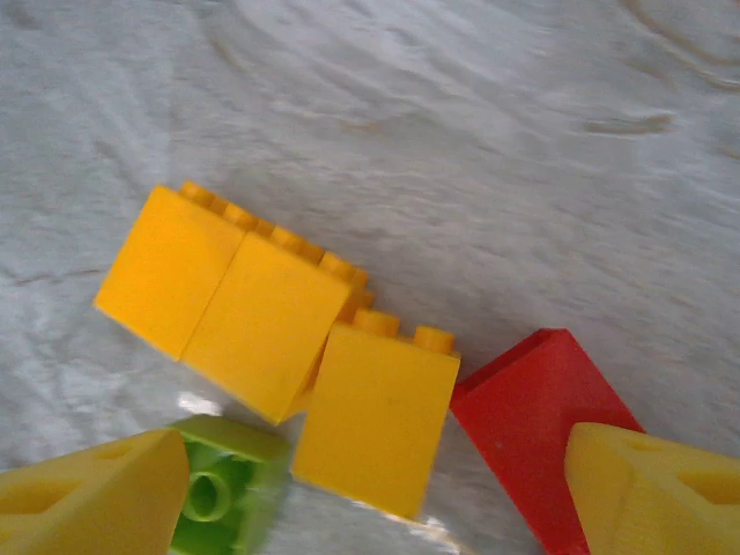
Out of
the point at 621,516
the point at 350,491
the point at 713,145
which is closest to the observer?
the point at 621,516

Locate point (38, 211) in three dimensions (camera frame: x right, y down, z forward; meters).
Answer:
(-0.126, -0.025, 0.170)

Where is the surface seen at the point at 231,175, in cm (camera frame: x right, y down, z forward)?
(-4.8, -3.5, 15.5)

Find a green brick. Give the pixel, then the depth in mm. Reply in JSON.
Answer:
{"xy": [226, 486], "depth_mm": 121}

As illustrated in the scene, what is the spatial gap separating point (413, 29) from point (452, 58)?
0.017 metres

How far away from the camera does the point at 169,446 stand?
0.087 m

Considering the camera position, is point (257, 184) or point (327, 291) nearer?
point (327, 291)

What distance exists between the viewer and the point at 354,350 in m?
0.107

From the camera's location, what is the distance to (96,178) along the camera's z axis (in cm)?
16.6

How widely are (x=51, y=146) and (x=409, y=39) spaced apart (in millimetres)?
140

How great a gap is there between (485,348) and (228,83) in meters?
0.125

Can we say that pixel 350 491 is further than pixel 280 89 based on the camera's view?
No

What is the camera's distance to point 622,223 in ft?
0.419

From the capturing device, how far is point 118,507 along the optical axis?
71 mm

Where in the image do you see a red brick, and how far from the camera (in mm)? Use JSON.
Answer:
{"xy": [531, 422], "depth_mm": 98}

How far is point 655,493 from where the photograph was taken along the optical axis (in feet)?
0.215

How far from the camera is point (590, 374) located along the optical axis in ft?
0.319

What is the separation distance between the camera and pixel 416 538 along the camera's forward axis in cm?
13.0
